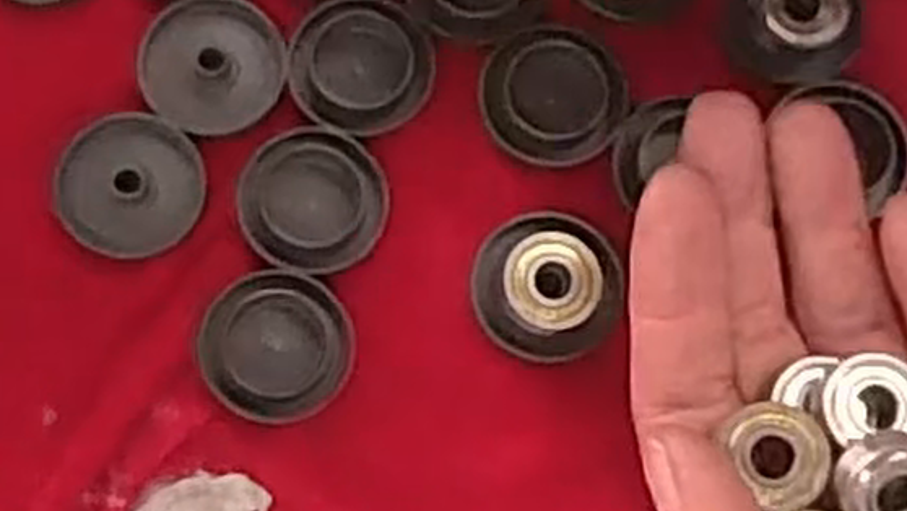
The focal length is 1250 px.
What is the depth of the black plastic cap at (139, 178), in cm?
28.2
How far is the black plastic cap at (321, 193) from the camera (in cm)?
28.1
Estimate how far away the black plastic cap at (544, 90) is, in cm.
28.6
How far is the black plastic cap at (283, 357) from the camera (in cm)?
27.7
